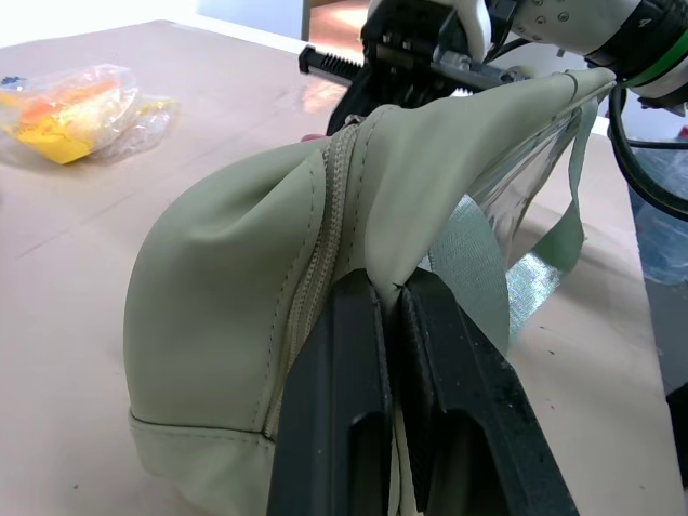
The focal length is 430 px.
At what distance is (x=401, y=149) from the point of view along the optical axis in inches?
3.71

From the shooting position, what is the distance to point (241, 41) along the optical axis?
727 mm

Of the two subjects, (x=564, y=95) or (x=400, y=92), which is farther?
(x=400, y=92)

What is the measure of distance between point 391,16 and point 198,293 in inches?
6.49

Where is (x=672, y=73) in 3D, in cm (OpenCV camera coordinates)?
(19.7, -11.1, 24.9)

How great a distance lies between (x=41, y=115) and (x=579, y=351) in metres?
0.405

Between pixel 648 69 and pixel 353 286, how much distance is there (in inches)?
10.73

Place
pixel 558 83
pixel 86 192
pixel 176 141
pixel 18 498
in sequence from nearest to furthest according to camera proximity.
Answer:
pixel 558 83, pixel 18 498, pixel 86 192, pixel 176 141

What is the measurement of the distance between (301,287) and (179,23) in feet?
2.781

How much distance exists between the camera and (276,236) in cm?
9.6

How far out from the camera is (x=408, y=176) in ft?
0.300

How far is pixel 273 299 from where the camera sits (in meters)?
0.103

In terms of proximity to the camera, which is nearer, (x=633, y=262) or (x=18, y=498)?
(x=18, y=498)

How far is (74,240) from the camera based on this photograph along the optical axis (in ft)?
0.908

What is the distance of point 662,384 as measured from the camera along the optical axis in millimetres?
243

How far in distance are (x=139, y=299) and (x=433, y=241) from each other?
0.071 m

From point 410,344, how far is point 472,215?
0.047m

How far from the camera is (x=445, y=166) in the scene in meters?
0.091

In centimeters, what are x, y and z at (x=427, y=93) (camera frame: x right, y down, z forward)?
(4.2, -8.3, 21.1)

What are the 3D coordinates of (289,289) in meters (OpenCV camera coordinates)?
(-0.013, 0.007, 0.102)

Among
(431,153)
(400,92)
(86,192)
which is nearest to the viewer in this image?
(431,153)

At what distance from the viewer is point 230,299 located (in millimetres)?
102

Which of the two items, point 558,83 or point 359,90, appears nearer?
point 558,83
